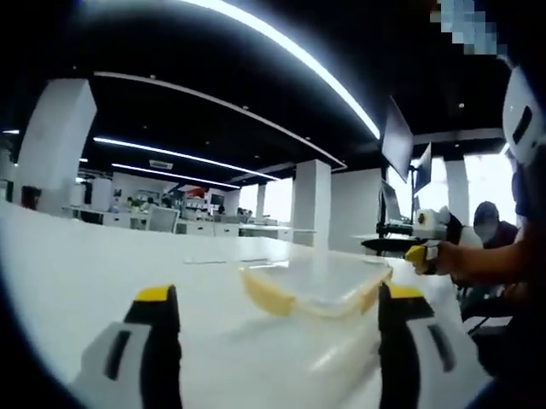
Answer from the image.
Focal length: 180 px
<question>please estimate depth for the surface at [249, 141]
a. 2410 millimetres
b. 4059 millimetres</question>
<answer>b</answer>
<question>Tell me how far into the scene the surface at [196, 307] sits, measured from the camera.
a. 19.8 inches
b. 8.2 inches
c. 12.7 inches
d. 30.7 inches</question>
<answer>b</answer>
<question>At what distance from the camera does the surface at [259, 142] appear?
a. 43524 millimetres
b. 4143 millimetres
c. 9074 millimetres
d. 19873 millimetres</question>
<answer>b</answer>
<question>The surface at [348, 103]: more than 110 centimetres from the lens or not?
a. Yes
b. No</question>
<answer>a</answer>
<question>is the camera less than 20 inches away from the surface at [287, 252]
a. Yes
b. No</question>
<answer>b</answer>
